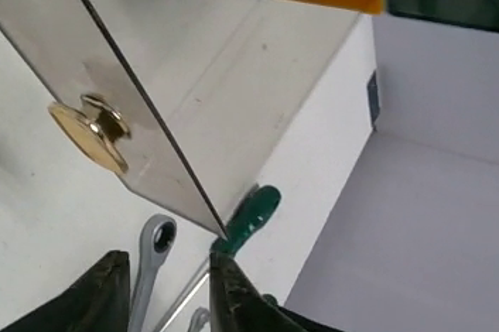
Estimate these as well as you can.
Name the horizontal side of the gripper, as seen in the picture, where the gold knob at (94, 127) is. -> Left
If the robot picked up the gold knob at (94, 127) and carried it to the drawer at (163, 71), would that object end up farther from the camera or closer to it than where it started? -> Farther
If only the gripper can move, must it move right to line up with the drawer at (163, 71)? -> No
